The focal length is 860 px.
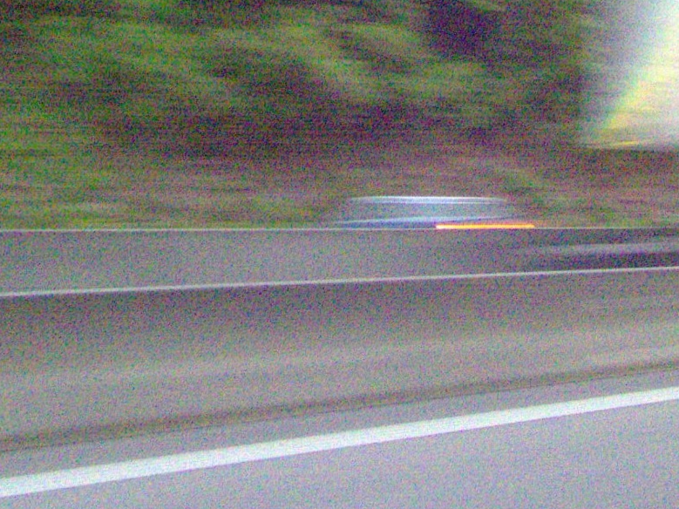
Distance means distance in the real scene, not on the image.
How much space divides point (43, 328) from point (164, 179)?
26502 mm

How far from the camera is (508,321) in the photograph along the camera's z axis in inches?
262

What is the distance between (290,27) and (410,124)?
23.7 ft

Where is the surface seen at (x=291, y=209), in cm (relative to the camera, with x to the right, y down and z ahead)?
(-162, -157, 3115)

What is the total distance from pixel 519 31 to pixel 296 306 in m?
39.1

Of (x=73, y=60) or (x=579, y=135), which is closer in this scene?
(x=73, y=60)

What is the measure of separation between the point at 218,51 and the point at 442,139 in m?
11.1

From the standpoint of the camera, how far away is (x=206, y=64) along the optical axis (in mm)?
32810

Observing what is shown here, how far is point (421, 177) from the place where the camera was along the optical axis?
3566 cm

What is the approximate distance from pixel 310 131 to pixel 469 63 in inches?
446

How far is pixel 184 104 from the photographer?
31.0 m

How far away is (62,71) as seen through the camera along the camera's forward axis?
36.1m

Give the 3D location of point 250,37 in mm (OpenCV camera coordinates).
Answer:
(-3457, -8326, 34459)

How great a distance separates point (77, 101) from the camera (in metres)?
34.2

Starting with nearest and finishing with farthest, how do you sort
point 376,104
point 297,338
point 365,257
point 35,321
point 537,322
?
point 35,321 < point 297,338 < point 537,322 < point 365,257 < point 376,104

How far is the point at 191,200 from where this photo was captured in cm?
3072

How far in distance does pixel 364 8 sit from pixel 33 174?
1757 cm

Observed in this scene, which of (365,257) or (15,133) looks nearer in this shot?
(365,257)

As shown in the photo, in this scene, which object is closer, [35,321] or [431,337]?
[35,321]

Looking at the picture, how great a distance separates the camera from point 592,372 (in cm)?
672

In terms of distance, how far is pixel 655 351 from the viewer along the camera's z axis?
697cm

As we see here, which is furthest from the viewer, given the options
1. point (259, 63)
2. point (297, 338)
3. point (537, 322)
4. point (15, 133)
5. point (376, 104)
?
point (376, 104)

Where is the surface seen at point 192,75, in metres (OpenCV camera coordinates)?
(-5.24, -6.26, 31.82)
